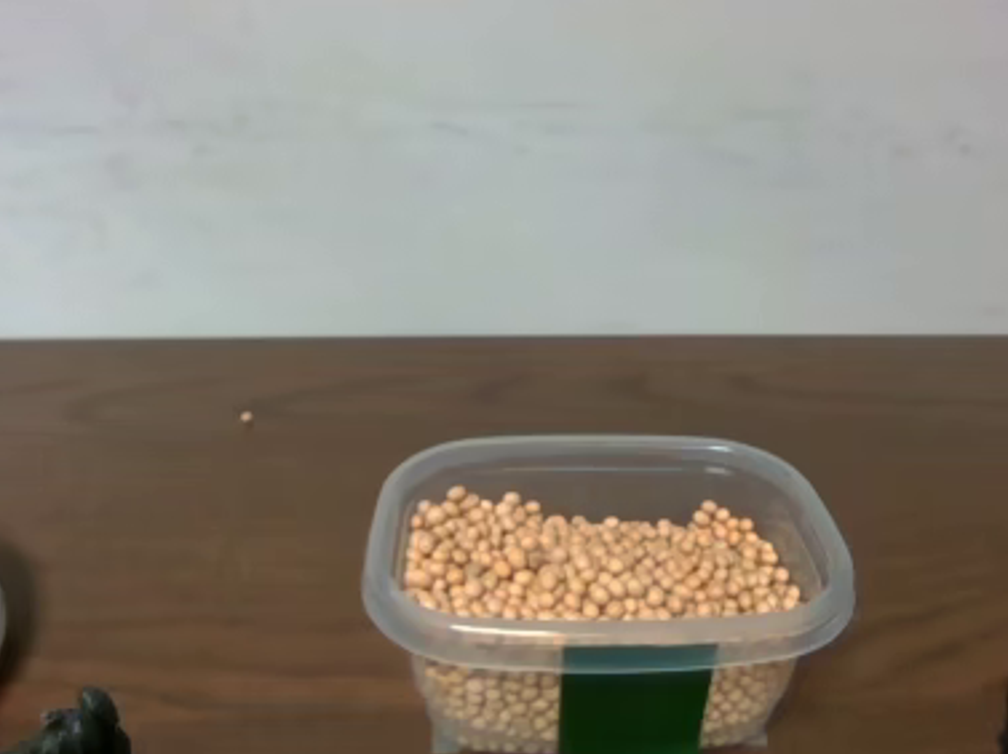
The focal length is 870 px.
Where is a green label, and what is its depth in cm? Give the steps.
Location: (626, 712)
Endpoints: (563, 696), (704, 710)
Size in pixels = √((704 - 563)² + (710 - 696)²) = 142 px
Physical size ≈ 4.5 cm
Depth = focal length · physical size / size in pixels = 870 · 4.5 / 142 = 27.6 cm
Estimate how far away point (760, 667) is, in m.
0.269
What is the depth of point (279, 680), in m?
0.334
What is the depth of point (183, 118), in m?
0.536
